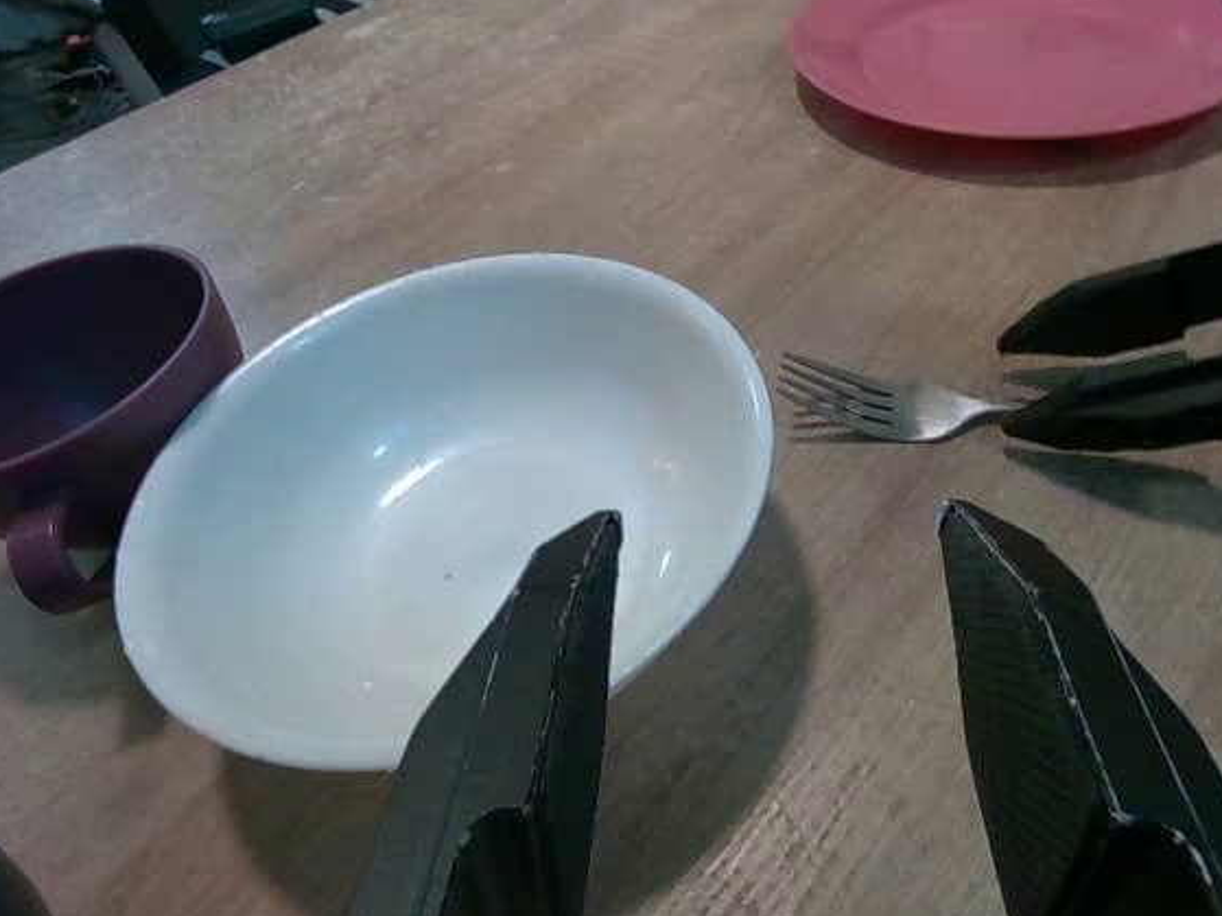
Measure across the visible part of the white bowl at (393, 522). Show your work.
Actual size ≈ 15.3 cm
Edge pixels: (118, 621), (765, 391)
Size in pixels = √((765 - 118)² + (621 - 391)²) = 687 px
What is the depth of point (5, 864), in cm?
15.8
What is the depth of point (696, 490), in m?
0.23
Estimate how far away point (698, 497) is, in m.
0.23
